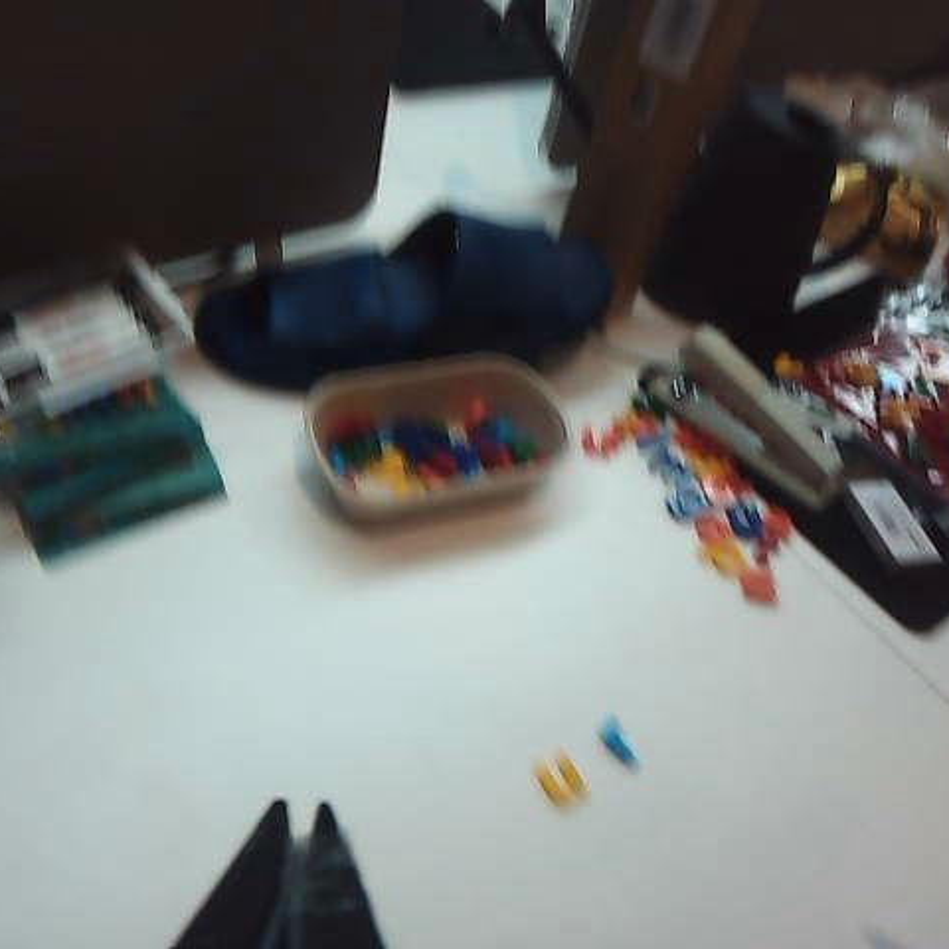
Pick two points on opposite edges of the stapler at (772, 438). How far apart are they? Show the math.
Actual size ≈ 16.3 cm
Opposite edges: (680, 360), (837, 493)
Size in the image = √((837 − 680)² + (493 − 360)²) = 206 px
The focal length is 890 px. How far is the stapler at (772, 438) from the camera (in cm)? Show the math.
Distance from the camera = focal length × actual size ÷ size in the image = 890 × 16.3 ÷ 206 = 70.4 cm
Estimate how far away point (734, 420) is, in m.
0.723
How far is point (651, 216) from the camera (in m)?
0.721
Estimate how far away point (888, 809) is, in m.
0.534
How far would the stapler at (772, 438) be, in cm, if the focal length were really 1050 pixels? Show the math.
Distance from the camera = focal length × actual size ÷ size in the image = 1050 × 16.3 ÷ 206 = 83.1 cm
